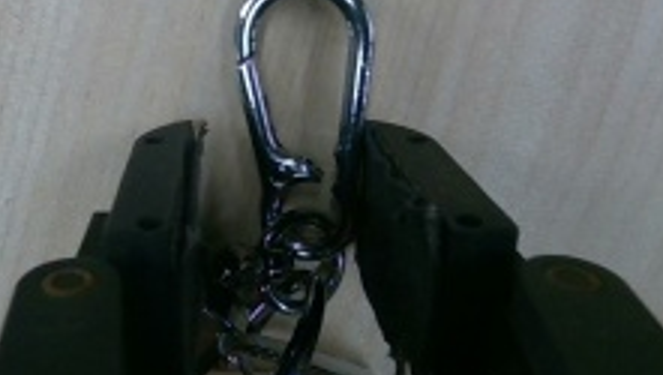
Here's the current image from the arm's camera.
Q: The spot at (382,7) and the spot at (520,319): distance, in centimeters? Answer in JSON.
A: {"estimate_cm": 5.9}
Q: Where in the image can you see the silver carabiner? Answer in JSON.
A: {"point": [307, 55]}
